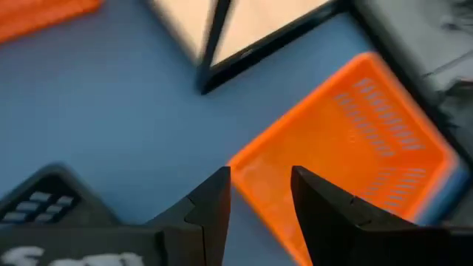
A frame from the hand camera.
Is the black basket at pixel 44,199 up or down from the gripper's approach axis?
down

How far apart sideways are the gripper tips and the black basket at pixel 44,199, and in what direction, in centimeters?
left 14.1 cm

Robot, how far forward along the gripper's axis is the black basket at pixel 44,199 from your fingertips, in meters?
0.038 m

